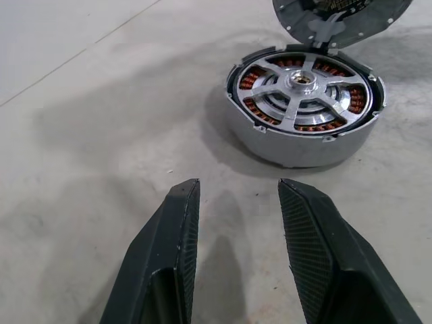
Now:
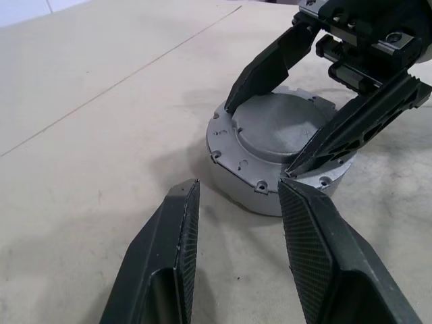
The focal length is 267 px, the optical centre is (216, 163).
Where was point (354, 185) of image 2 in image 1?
hidden
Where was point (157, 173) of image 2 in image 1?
[172, 111]
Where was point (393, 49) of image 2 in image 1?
out of view
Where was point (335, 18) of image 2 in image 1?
out of view
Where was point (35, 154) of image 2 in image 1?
[45, 98]
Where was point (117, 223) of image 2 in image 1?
[136, 159]
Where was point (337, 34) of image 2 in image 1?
out of view
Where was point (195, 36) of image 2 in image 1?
out of view
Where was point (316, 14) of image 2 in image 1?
out of view
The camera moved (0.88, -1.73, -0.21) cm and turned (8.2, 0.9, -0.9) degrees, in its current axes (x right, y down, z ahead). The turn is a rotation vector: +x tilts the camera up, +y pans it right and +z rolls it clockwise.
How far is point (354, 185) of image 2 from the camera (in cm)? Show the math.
Same point in image 1: hidden, so can't triangulate
Estimated depth ≈ 17.6 cm
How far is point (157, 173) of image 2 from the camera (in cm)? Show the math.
Same point in image 1: (172, 111)
Lens distortion: small
With the camera's turn undone = (172, 111) rotated by (-8.2, -0.9, 0.9) degrees = (169, 149)
Parallax in y = 149 − 173 = -24 px
Pixels from centre = 149 − 163 = -14 px
Depth = (focal length × move down − pixels from centre × move ahead) ÷ parallax = (267 × (-1.73) − (-14) × (-0.21)) ÷ (-24) = (-461.91 − 2.94) ÷ (-24) = -464.85 ÷ (-24) = 19.4 cm
